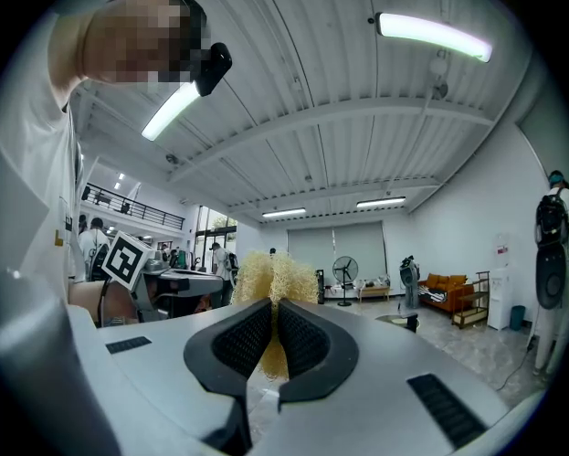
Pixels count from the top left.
The camera sees the surface at (386,305) at a depth of 2.85 metres.
Weighing the surface at (344,123) against the surface at (320,167) for camera distance, the nearer is the surface at (344,123).
The distance separating the surface at (170,174) and the surface at (397,179) is roughly 4.77 metres.
